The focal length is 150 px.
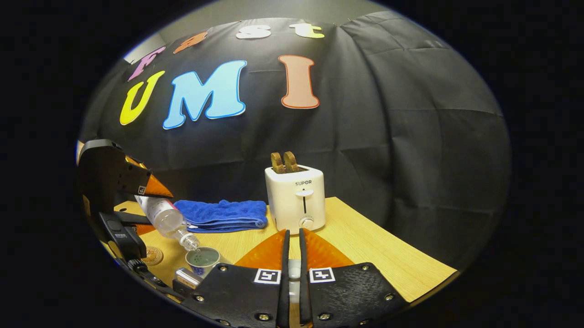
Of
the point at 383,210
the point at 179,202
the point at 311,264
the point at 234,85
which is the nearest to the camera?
the point at 311,264

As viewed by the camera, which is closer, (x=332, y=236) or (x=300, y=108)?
(x=332, y=236)

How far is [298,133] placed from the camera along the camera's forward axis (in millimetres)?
529

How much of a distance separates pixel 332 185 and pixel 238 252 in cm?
45.0

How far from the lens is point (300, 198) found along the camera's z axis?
29.6 cm

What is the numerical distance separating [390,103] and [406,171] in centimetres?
30.0

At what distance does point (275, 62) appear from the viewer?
46.9cm

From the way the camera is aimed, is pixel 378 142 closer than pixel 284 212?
No

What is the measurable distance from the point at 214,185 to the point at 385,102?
0.745 metres

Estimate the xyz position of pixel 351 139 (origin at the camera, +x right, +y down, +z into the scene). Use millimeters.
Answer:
(230, -130, 539)

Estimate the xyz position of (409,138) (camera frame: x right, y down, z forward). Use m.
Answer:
(0.407, -0.117, 0.386)

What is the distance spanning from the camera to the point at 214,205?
432 millimetres

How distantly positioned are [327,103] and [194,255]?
0.672 metres

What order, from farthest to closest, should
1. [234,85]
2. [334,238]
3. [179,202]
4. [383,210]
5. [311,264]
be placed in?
1. [383,210]
2. [234,85]
3. [179,202]
4. [334,238]
5. [311,264]

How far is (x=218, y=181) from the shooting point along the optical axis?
474mm

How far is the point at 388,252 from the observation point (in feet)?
0.610

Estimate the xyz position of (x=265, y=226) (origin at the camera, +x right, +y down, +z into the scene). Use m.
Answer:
(-0.075, 0.181, 0.366)

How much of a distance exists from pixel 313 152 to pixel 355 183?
8.68 inches

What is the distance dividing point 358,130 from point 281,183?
41.8cm

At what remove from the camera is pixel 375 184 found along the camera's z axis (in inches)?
19.83

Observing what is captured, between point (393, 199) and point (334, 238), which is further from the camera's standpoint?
point (393, 199)

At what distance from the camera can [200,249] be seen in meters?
0.154

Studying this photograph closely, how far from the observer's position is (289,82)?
1.626 ft
